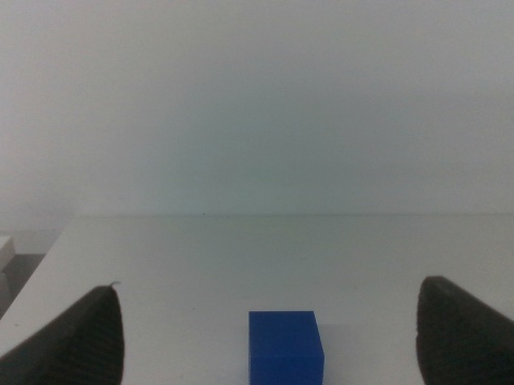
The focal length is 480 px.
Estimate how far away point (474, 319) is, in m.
0.09
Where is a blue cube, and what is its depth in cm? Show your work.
Location: (286, 348)
Edge pixels: (250, 348), (321, 348)
Apparent span = 321 - 250 = 71 px
Physical span: about 4.9 cm
Distance = focal length * physical span / apparent span = 480 * 4.9 / 71 = 33.1 cm
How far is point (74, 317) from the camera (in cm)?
9.7
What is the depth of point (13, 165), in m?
0.62
